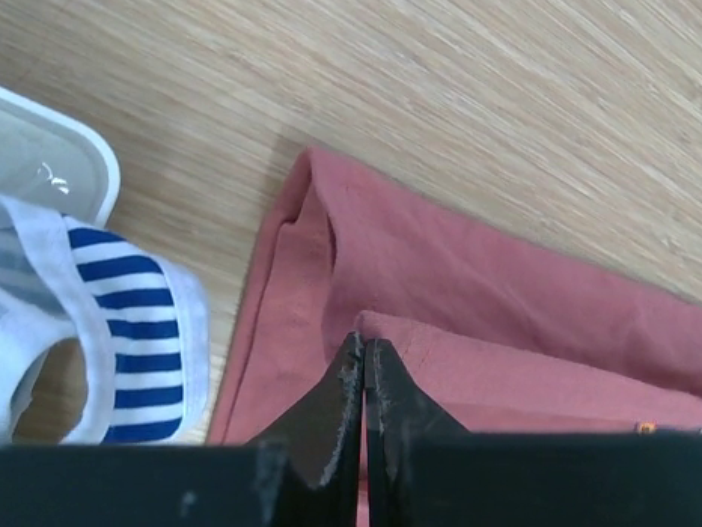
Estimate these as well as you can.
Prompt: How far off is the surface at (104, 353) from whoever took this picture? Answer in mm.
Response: 144 mm

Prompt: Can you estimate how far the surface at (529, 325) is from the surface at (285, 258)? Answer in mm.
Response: 128 mm

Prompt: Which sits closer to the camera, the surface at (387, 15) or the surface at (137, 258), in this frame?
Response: The surface at (137, 258)

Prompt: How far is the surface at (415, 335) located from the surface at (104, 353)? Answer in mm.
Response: 125 mm

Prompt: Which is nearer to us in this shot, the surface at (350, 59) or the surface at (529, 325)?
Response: The surface at (350, 59)

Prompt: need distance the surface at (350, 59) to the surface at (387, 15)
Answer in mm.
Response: 25 mm

